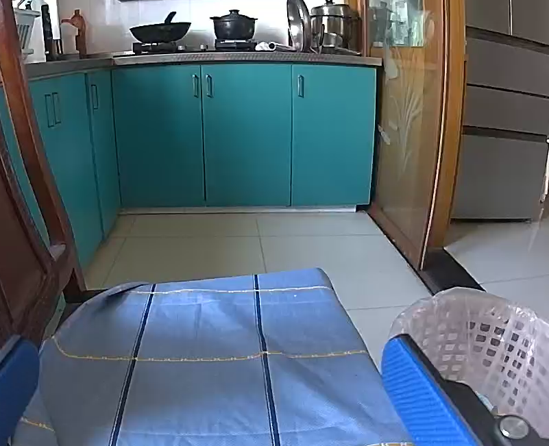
Prompt: What distance separates the point at <185, 275> from the camera, in m? Digits only.
Response: 1.5

Prompt: Estimate how far from the lens the point at <136, 175> is. Answer in m. Digits only.
Response: 2.0

Prompt: Checking: how far is the point at <506, 65> from my camera right now, in m? Digits only.
Response: 1.8

Prompt: Between the point at <185, 275> and the point at <94, 175>, what's the distance, in m? Digits only.
Response: 0.5

Prompt: i need the depth for the point at <94, 175>
Answer in m. Digits only.
Response: 1.6

Prompt: Please determine whether the point at <497, 96> is closer to the camera than the point at <455, 52>. Reply YES or NO.
Response: NO

Prompt: Please report the distance between the lens and the point at <384, 142>. Answer in m. Digits only.
Response: 2.0

Prompt: I'd like to know the distance between the point at <384, 142> and the point at <136, 175>. Answer in m. Digits only.
Response: 1.2

